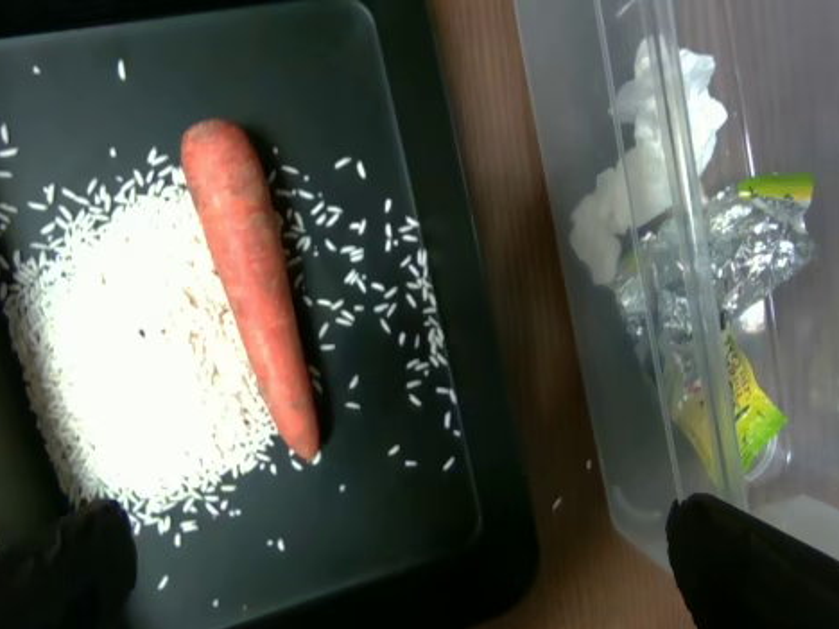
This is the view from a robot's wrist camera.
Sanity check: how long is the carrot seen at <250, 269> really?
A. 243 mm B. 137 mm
B.
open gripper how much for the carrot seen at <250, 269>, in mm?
24 mm.
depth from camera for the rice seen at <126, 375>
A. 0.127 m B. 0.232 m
B.
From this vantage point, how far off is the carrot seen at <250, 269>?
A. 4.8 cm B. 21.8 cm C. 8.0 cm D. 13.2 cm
B.
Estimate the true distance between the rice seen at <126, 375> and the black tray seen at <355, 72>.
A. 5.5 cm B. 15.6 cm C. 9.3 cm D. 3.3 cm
B.
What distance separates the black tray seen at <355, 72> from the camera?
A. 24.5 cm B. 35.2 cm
A.
